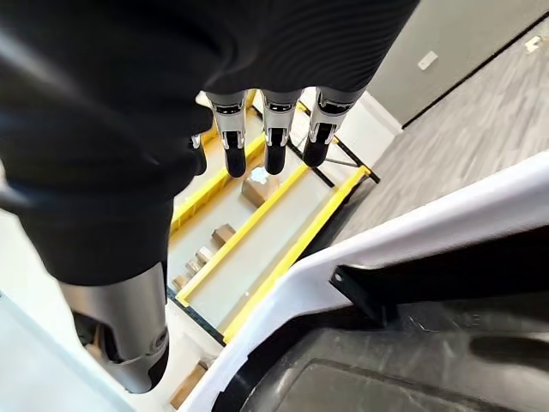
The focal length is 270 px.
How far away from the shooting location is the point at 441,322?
11.9 centimetres

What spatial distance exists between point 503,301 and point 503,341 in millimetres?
17

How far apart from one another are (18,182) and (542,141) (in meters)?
1.198

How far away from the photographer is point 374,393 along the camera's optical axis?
122mm

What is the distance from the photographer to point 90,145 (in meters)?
0.049

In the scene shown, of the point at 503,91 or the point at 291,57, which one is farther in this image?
the point at 503,91

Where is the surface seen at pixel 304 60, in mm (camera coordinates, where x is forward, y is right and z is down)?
(73, 12, -42)

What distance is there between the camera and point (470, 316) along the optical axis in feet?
0.362

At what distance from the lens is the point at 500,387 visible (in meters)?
0.085

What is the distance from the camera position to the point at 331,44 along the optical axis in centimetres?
6.8

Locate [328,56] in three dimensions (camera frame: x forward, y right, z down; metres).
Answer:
(0.072, 0.018, -0.043)

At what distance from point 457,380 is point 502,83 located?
188.6 cm

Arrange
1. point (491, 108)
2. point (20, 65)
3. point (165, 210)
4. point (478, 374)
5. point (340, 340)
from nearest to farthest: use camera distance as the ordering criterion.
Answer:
point (20, 65) → point (165, 210) → point (478, 374) → point (340, 340) → point (491, 108)

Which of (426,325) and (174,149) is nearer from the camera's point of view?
(174,149)

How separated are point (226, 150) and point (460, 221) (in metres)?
0.135

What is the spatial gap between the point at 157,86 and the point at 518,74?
6.195ft

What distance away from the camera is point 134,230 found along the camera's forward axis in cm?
6.1

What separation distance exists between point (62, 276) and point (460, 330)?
0.139 m

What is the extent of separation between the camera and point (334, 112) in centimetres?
13.0

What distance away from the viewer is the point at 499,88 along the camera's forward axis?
1.348m

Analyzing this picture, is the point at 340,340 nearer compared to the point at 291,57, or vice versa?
the point at 291,57

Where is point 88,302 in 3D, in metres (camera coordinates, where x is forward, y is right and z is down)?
(0.066, -0.042, 0.020)

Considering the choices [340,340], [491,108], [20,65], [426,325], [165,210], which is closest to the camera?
[20,65]
